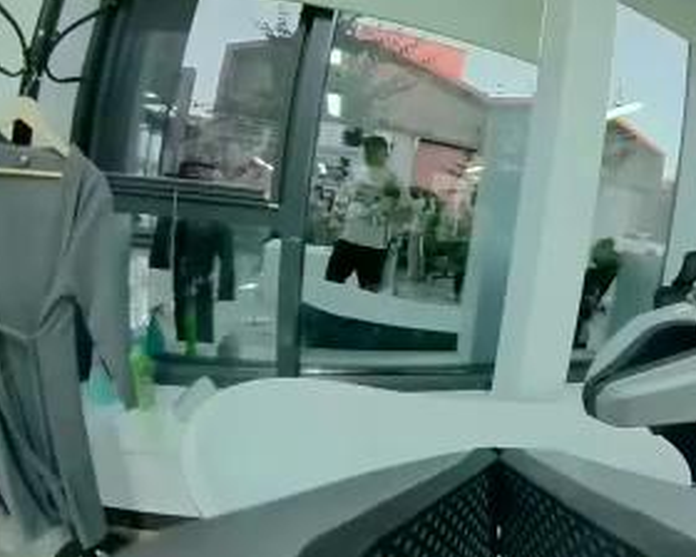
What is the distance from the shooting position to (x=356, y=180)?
131.5cm

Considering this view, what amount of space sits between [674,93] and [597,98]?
0.78 metres

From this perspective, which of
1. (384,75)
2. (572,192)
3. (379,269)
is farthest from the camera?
(379,269)

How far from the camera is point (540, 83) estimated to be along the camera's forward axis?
106.9cm

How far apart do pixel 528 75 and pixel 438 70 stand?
0.35m

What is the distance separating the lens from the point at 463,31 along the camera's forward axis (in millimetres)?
1066

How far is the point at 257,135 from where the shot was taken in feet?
4.14

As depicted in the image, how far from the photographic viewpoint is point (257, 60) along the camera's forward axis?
47.74 inches

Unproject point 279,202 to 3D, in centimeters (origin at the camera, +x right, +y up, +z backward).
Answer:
(-22.6, 24.3, -127.5)

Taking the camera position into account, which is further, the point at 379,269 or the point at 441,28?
the point at 379,269

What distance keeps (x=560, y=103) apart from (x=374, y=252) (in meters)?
0.83

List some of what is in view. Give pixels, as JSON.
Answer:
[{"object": "robe", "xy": [13, 309]}]

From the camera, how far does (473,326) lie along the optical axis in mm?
1500

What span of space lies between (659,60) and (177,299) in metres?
2.26

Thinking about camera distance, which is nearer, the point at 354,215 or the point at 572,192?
the point at 572,192

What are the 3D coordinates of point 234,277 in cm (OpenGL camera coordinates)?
(-39.5, 0.4, -138.9)

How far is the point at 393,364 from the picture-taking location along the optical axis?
1489 millimetres

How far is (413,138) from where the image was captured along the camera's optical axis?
1.28 m
